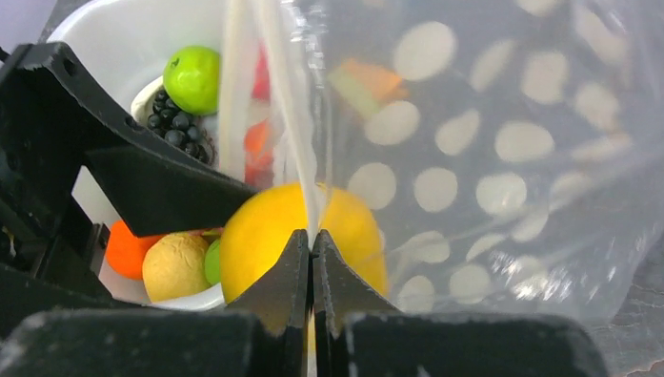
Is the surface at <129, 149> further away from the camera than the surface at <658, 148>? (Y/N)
N
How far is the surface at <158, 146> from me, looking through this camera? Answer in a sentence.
The distance from the camera to the surface at <158, 146> comes out to 18.1 centimeters.
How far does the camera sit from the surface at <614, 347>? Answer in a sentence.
Looking through the camera, the surface at <614, 347> is about 31.6 centimeters away.
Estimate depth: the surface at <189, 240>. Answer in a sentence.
Measured from the camera, the surface at <189, 240> is 39.5 centimeters away.
